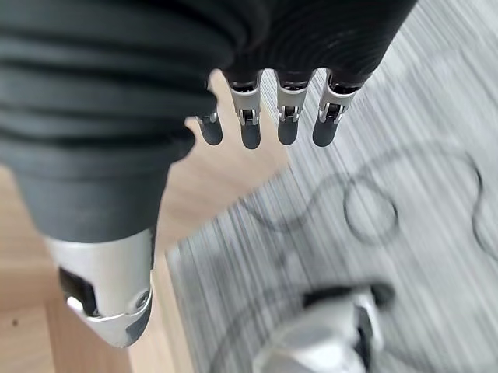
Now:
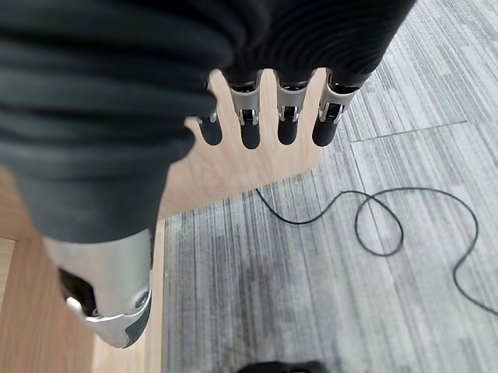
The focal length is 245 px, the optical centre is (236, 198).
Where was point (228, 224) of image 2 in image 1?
[221, 242]
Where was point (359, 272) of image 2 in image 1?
[358, 259]
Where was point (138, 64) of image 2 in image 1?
on the gripper
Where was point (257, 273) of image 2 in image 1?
[260, 284]
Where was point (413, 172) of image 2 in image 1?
[395, 133]
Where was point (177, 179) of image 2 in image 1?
hidden
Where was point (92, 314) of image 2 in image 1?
on the gripper
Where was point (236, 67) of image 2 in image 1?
on the gripper
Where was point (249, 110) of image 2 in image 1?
on the gripper
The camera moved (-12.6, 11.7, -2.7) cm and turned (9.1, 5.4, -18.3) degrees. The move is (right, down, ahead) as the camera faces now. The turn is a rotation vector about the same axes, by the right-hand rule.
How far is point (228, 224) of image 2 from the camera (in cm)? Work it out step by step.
Match in image 1: (221, 242)
Lens distortion: small
Corrected for the turn = (221, 242) rotated by (-9.1, -5.4, 18.3) degrees = (177, 273)
Parallax in x = 177 - 228 = -51 px
Pixels from centre = 177 - 236 = -59 px
Depth = (focal length * move right - pixels from centre * move ahead) / parallax = (245 * (-12.6) - (-59) * (-2.7)) / (-51) = (-3087 - 159.3) / (-51) = -3246.3 / (-51) = 63.7 cm
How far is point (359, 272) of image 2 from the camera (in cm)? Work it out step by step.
Match in image 1: (358, 259)
Lens distortion: small
Corrected for the turn = (358, 259) rotated by (-9.1, -5.4, 18.3) degrees = (306, 332)
Parallax in y = 332 - 272 = 60 px
Pixels from centre = 332 - 198 = 134 px
Depth = (focal length * move down - pixels from centre * move ahead) / parallax = (245 * 11.7 - 134 * (-2.7)) / 60 = (2866.5 - (-361.8)) / 60 = 3228.3 / 60 = 53.8 cm
